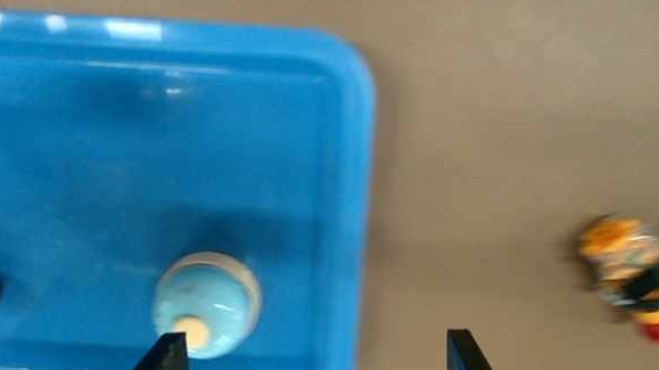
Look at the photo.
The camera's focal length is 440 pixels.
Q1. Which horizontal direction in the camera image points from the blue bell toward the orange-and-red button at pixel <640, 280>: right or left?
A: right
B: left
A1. A

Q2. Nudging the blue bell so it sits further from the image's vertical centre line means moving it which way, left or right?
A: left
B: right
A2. A

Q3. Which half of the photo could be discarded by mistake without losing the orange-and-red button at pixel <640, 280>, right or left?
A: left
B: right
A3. A

